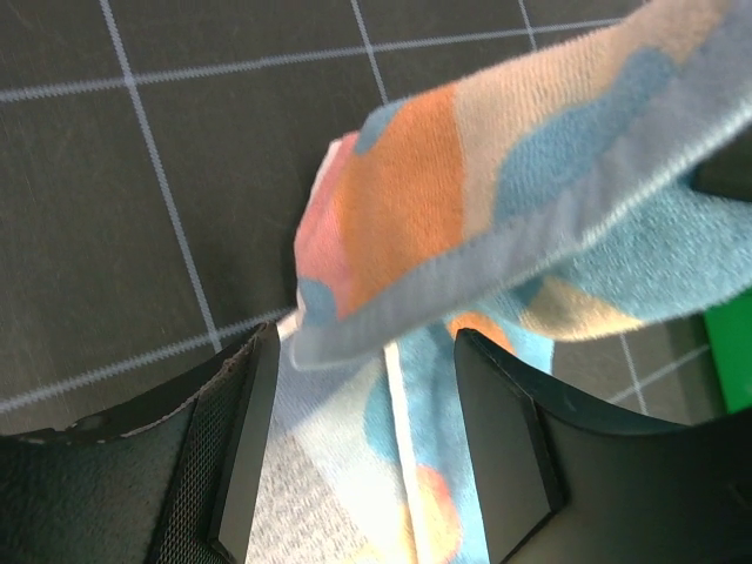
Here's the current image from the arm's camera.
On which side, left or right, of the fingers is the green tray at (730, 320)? Right.
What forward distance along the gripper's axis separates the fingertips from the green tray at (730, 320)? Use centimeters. Approx. 7.9 centimeters.
